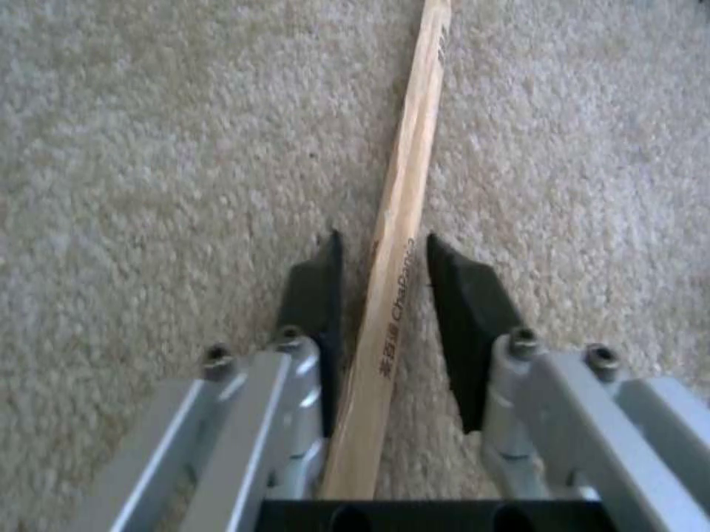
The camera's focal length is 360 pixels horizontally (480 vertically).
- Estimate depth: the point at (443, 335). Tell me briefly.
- The depth is 10.8 cm.
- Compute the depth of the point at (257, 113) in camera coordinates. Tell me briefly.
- 14.9 cm or so.
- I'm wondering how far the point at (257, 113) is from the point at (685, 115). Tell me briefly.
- About 24.6 cm.
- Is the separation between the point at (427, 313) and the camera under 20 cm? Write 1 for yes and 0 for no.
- 1
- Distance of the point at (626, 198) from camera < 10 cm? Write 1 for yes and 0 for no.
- 0
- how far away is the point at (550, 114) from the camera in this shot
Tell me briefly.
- 18.5 cm or so.
